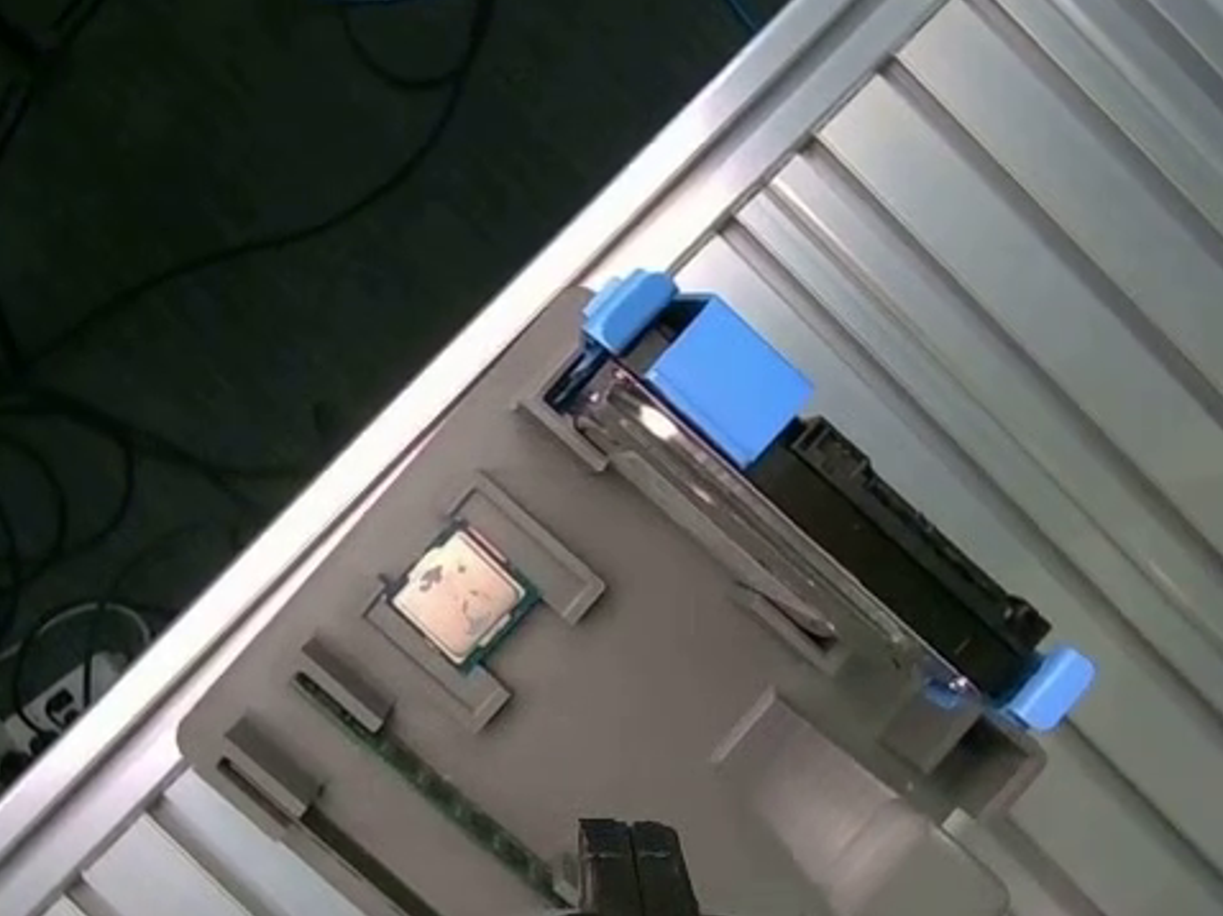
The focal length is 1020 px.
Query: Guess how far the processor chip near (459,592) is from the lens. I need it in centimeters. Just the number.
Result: 32.6
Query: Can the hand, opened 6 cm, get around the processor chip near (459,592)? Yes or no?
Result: Yes
